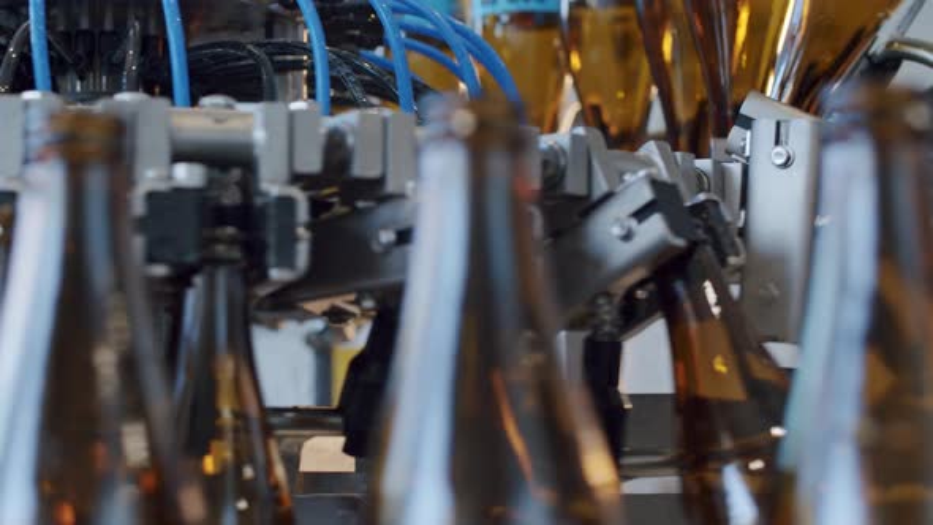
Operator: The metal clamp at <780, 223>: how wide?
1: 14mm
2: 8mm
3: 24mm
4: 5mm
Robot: 3: 24mm
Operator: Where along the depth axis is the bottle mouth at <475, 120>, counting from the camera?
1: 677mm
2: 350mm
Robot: 1: 677mm
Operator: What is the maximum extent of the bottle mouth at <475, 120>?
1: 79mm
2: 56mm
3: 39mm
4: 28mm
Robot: 4: 28mm
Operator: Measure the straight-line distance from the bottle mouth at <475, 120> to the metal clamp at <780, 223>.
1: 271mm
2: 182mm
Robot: 1: 271mm
